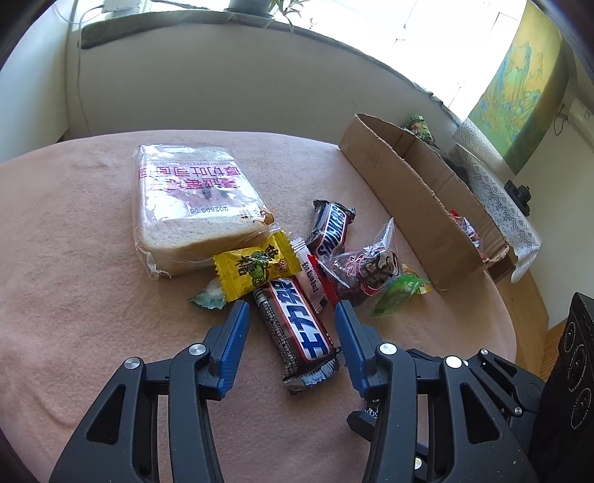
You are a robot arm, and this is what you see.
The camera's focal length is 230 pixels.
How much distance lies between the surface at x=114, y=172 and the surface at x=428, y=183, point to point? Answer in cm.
45.0 centimeters
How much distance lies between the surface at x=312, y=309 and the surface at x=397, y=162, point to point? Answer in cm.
18.4 centimeters
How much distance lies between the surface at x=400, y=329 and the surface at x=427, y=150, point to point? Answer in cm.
33.2 centimeters
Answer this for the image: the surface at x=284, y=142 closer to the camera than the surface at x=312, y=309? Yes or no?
No
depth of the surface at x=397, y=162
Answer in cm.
21.6 centimeters
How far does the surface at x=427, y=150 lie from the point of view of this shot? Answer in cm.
33.0 centimeters
